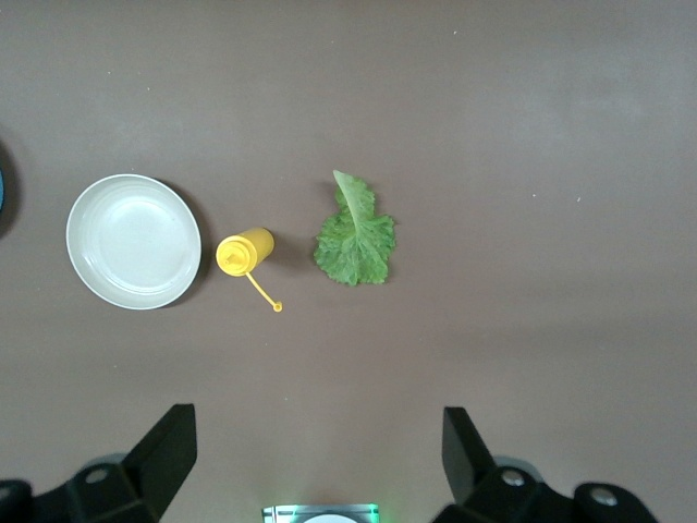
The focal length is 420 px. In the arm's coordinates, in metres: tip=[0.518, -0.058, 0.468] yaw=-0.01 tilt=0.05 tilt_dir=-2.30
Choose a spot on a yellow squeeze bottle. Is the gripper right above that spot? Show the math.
Yellow squeeze bottle: at (245, 250)
Where the gripper would land: (351, 256)
Error right in the image ≈ -0.117 m
Error up in the image ≈ 0.027 m
Image right, in the arm's axes = (cos(yaw), sin(yaw)) = (cos(-0.01), sin(-0.01)) = (1.000, -0.010)
Image up, in the arm's axes = (-sin(yaw), cos(yaw)) = (0.010, 1.000)
Move = error right × image right + error up × image up = -0.117 × (1.000, -0.010) + 0.027 × (0.010, 1.000) = (-0.117, 0.028) m
Target = tip + move = (0.518, -0.058) + (-0.117, 0.028) = (0.401, -0.030) m
Length of the move = √((-0.117)² + 0.028²) = 0.120 m
Lined up (within 0.02 m)? 0.120 ≥ 0.02, so no
